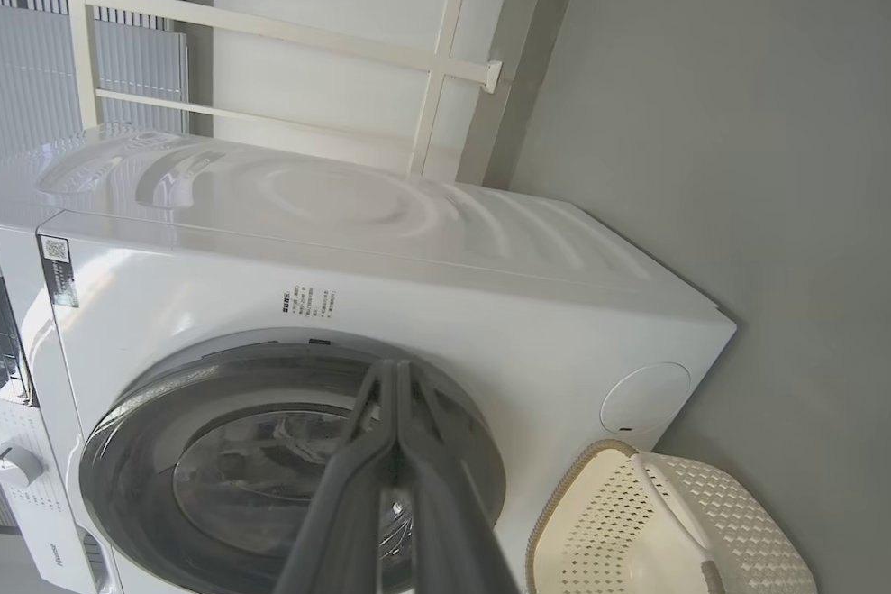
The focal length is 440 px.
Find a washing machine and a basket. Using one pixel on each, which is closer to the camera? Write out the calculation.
Washing machine: at (180, 281), depth ≈ 36.9 cm
Basket: at (660, 552), depth ≈ 53.4 cm
Depths: 36.9 < 53.4
Closer: washing machine
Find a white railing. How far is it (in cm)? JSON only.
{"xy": [377, 49], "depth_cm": 92.5}
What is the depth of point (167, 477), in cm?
46.6
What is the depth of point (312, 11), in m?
0.940
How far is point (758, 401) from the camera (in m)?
0.422
